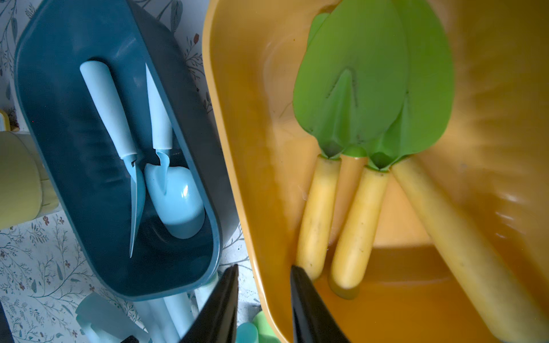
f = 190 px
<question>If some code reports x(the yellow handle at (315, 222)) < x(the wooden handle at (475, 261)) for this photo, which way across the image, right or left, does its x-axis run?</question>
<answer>right</answer>
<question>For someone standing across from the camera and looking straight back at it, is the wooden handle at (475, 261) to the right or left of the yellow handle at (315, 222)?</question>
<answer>left</answer>
